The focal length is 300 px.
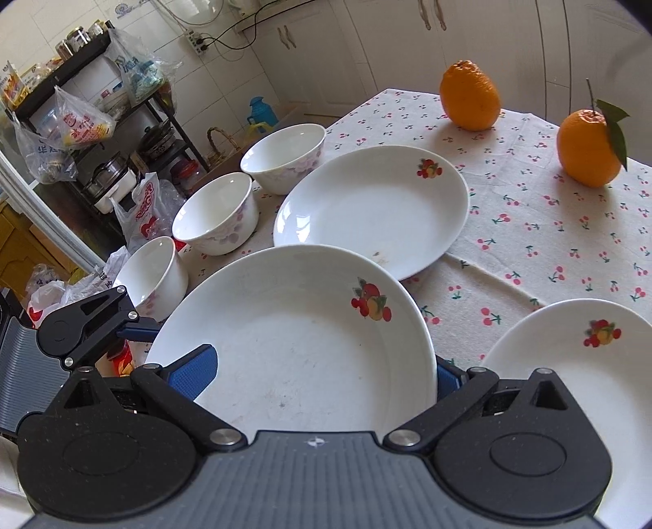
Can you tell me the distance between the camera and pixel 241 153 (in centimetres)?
107.5

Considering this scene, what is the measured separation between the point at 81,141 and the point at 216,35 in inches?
39.87

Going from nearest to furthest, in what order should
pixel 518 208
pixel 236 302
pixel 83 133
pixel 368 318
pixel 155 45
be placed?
pixel 368 318, pixel 236 302, pixel 518 208, pixel 83 133, pixel 155 45

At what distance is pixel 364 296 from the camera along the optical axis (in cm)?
14.8

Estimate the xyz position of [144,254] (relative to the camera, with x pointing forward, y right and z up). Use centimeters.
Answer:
(34.5, -21.9, 3.1)

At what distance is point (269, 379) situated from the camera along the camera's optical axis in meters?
0.158

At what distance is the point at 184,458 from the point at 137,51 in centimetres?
143.2

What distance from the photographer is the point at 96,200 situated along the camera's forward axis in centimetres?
107.8

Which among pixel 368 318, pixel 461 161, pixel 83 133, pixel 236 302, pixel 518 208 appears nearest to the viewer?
pixel 368 318

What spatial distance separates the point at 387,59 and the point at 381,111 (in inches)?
33.29

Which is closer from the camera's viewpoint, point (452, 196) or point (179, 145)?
point (452, 196)

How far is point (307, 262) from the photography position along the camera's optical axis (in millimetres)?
167

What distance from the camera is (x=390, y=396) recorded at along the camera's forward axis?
122mm

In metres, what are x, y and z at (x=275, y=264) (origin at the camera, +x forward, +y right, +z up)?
(0.175, -0.023, 0.008)

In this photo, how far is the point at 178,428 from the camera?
5.6cm

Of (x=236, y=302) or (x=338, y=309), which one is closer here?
(x=338, y=309)

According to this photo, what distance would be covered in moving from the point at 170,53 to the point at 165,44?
0.224ft

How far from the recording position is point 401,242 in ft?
0.865

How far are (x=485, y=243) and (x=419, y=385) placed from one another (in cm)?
17.9

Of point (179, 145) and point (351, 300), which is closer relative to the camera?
point (351, 300)

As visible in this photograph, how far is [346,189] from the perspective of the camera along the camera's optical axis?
0.322m

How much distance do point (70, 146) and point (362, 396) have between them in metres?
1.443

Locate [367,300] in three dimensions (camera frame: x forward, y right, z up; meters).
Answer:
(0.146, 0.025, -0.011)
